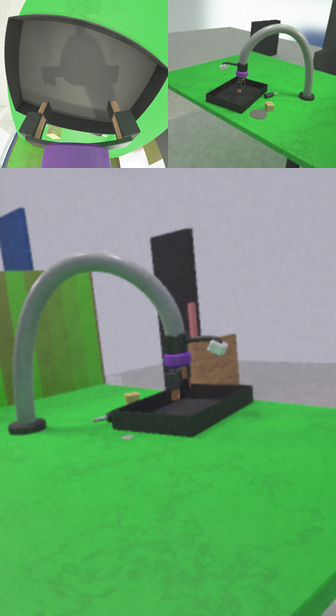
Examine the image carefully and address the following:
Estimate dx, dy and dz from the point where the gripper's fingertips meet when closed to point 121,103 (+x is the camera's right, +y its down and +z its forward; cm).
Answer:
(10.4, 1.4, 6.3)

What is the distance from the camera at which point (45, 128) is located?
263 millimetres

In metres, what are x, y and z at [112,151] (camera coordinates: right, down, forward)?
(0.205, 0.496, 0.440)

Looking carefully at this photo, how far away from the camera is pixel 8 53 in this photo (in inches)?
3.96

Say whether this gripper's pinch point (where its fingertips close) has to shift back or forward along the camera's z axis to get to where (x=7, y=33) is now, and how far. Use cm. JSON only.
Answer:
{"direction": "back", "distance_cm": 5.0}

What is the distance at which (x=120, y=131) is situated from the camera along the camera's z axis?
76mm

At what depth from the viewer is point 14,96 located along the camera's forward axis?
0.15 meters

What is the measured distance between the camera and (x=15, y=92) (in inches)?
5.91

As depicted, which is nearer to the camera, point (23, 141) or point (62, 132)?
point (62, 132)

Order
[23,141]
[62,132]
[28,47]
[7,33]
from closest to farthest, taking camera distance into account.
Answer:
[7,33] → [28,47] → [62,132] → [23,141]

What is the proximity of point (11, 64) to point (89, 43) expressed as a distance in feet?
0.51

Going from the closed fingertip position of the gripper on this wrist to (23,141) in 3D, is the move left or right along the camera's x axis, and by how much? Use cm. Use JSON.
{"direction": "left", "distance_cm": 42.7}

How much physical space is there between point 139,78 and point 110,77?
0.07 meters

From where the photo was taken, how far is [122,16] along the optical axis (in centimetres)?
10.2

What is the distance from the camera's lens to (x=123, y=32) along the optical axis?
11.7 centimetres

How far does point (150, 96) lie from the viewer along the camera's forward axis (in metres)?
0.14

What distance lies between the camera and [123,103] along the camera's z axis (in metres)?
0.19

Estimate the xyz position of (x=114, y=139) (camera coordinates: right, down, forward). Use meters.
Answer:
(0.140, 0.253, 0.307)

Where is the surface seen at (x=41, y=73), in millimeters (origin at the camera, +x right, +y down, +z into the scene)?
(-89, -21, 155)

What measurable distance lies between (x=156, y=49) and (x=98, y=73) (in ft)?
0.49

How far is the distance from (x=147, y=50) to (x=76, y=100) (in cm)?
17.0

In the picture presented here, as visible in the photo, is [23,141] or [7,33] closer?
[7,33]

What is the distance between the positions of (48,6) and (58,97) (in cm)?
19.1

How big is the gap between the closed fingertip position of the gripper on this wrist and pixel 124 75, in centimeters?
10.7

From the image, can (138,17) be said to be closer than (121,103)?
Yes

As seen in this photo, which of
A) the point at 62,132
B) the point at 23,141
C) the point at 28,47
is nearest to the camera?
the point at 28,47

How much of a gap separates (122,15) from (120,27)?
0.93 inches
